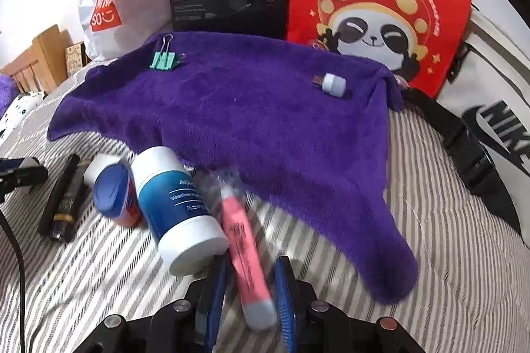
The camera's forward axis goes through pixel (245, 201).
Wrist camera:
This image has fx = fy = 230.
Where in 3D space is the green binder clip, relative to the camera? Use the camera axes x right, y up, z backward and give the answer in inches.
-4.6, 7.7, -9.8

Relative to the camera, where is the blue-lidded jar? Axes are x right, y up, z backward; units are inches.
-3.1, 0.2, -4.6

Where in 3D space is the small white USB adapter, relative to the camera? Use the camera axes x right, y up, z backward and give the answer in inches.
3.4, 5.0, -8.0

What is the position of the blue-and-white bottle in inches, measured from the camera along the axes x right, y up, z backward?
-1.4, -0.1, -4.3

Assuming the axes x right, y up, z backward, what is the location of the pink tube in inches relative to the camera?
-0.1, -1.0, -4.7

